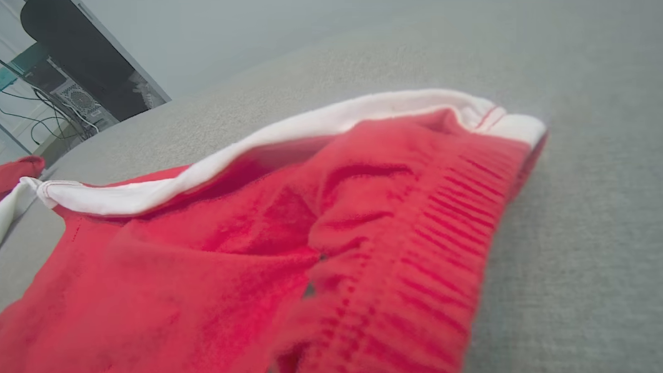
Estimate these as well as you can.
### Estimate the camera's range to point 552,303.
approx. 3.4 in

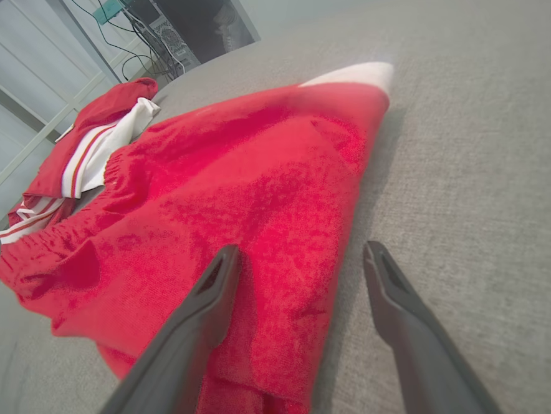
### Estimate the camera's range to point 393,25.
approx. 8.6 in

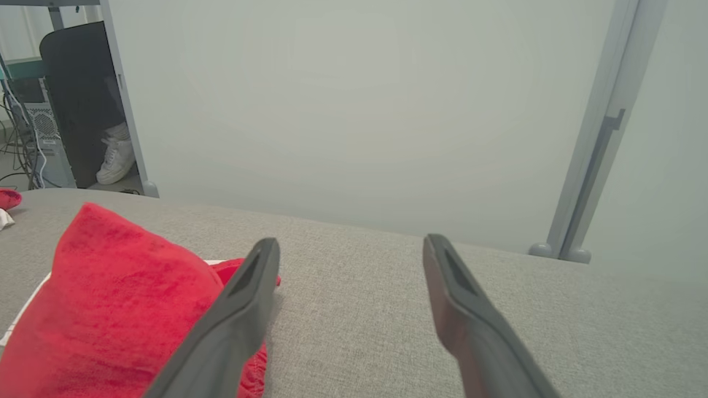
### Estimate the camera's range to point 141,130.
approx. 32.3 in

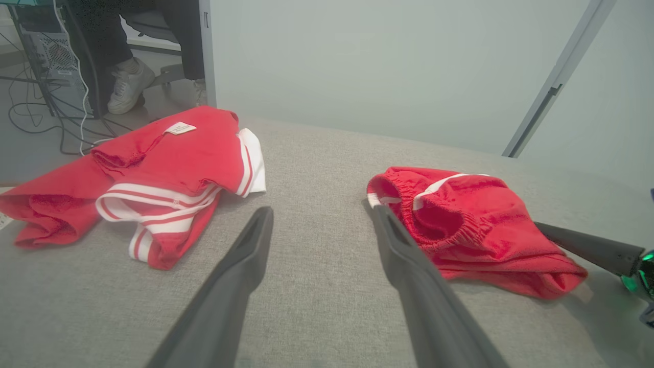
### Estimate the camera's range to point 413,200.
approx. 9.6 in

